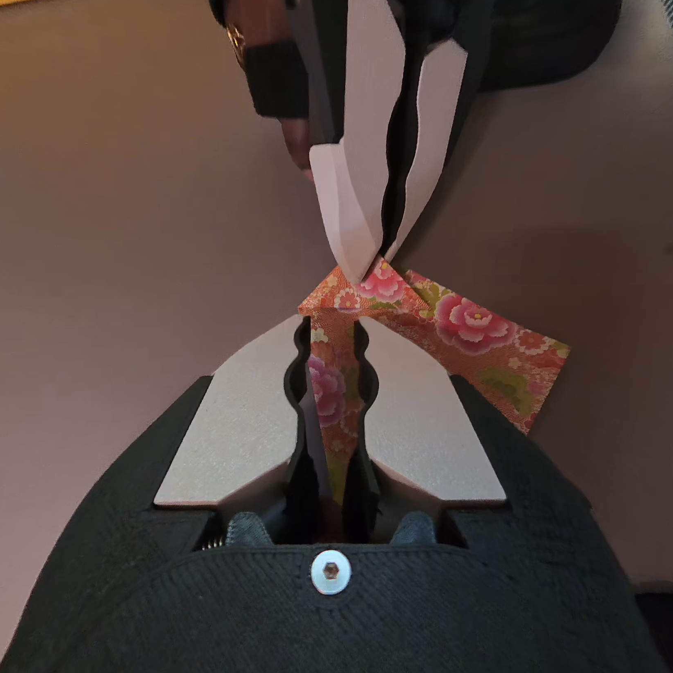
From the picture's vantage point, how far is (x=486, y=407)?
0.273 feet

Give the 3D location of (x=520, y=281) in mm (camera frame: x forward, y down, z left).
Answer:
(152, -25, -84)

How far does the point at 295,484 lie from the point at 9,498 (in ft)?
0.508

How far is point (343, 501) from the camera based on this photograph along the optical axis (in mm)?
132

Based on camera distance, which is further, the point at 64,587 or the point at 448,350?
the point at 448,350

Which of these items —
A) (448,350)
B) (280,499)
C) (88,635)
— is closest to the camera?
(88,635)

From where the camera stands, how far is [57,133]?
0.651 ft

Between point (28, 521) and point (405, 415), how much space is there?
169 mm

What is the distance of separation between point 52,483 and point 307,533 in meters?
0.114

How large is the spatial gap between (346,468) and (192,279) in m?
0.116

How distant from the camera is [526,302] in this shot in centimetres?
15.0

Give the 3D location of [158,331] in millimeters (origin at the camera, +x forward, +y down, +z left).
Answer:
(158, -2, 86)

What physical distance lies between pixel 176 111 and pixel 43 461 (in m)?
0.197

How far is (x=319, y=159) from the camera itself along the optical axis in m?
0.115

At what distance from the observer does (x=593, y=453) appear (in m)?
0.130

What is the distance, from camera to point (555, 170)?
0.549 ft

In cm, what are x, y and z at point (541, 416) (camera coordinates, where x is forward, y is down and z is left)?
(13.6, 3.3, -8.4)

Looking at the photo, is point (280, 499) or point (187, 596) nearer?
point (187, 596)

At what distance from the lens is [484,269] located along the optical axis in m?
0.155

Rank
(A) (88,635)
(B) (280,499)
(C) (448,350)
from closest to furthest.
1. (A) (88,635)
2. (B) (280,499)
3. (C) (448,350)

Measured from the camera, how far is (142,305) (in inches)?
6.41

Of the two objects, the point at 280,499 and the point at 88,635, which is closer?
the point at 88,635

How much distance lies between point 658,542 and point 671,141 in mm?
184
